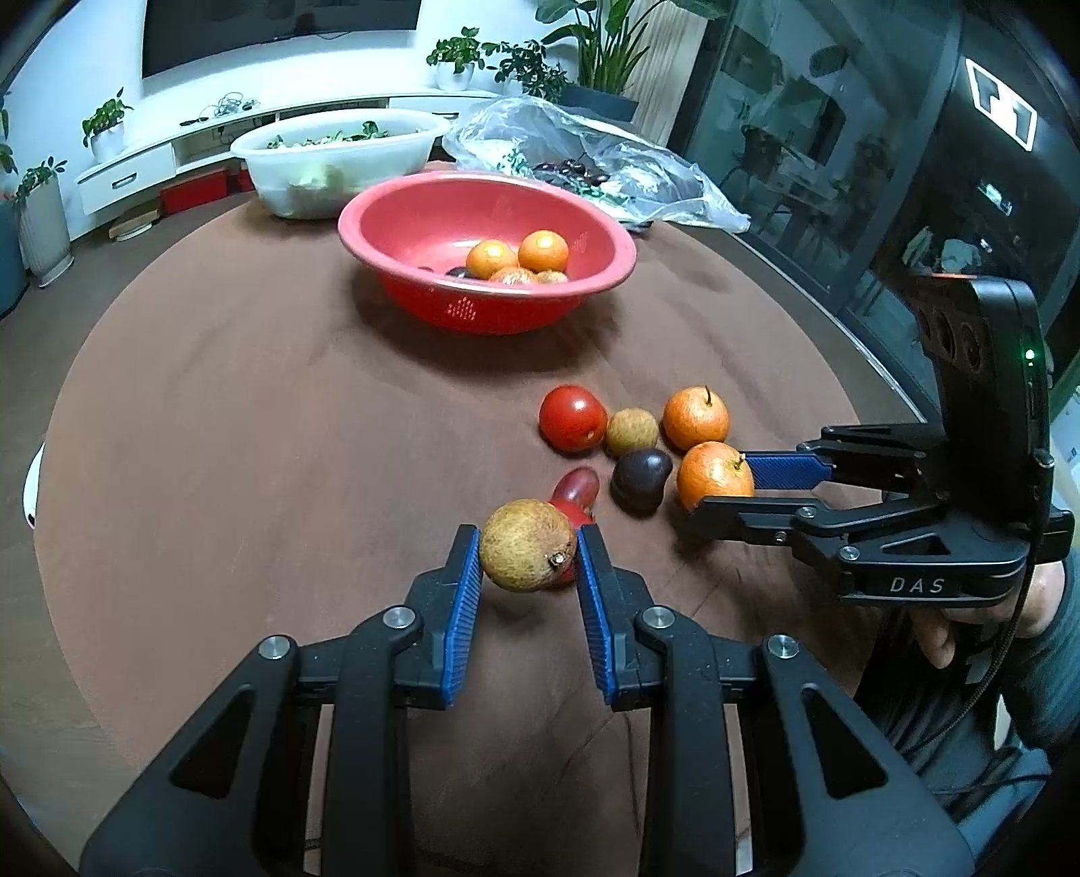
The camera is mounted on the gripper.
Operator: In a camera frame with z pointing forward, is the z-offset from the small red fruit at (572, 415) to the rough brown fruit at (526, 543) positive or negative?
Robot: negative
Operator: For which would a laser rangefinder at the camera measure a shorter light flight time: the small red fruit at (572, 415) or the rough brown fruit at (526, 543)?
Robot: the rough brown fruit
